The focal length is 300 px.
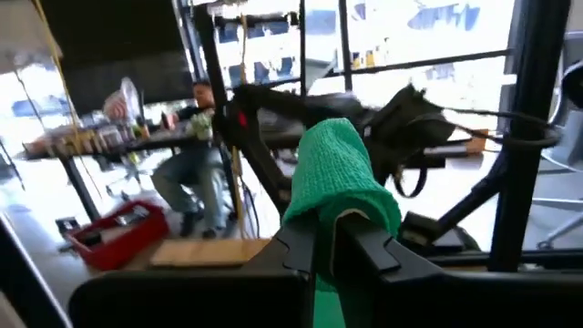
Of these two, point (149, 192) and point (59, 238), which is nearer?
point (59, 238)

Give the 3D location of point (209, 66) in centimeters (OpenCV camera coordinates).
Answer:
(-26.8, -31.9, 93.5)

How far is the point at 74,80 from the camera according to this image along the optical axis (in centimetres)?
327.2

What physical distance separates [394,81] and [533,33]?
2851 millimetres

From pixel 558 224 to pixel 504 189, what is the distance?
1.786 meters

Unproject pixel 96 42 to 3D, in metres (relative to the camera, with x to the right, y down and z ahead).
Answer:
(-2.139, -1.348, 3.145)

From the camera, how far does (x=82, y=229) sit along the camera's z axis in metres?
2.233

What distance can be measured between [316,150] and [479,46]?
346.3 centimetres

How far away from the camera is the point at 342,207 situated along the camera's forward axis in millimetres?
91

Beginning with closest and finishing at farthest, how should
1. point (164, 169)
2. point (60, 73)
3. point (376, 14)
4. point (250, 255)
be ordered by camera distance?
point (250, 255), point (164, 169), point (376, 14), point (60, 73)

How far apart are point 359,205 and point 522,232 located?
0.539 meters

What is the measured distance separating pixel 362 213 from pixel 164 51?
11.753 feet

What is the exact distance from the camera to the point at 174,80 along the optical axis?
3.216 m

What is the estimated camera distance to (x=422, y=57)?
2950mm

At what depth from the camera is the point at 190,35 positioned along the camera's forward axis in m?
3.083

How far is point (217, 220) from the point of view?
2.347 meters

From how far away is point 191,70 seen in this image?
3.175m

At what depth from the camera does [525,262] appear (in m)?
0.551

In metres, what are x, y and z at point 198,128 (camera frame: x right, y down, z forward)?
(-0.596, -0.243, 1.825)

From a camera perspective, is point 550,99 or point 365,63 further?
point 365,63

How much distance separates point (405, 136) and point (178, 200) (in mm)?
2239

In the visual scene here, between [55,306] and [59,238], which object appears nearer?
[55,306]

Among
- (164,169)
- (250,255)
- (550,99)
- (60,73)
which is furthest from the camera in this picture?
(60,73)
